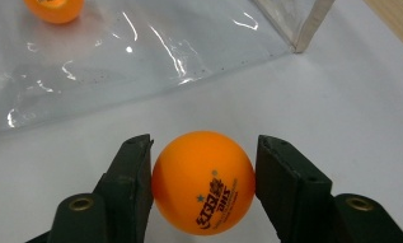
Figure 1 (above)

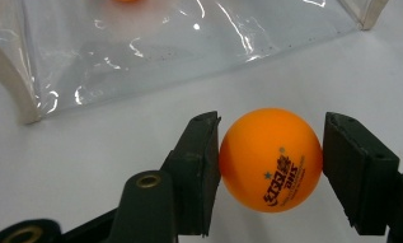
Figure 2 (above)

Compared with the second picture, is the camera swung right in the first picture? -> yes
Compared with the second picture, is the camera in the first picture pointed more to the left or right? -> right
